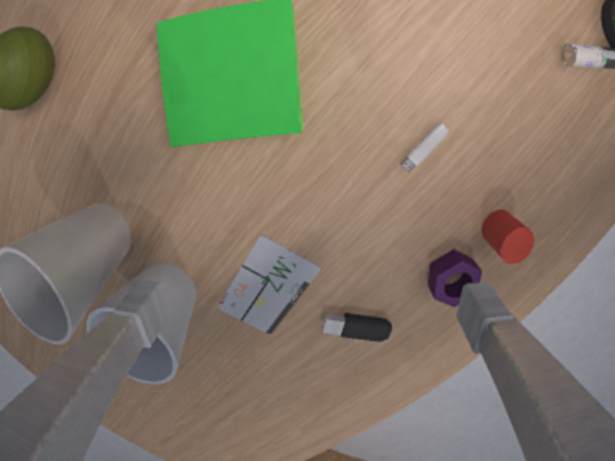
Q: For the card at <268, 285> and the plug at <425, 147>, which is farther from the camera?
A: The card
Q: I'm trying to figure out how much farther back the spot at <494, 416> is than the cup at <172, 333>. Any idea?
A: Approximately 116.0 cm
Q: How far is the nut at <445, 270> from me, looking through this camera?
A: Approximately 23.3 cm
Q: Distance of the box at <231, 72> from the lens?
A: Approximately 17.6 cm
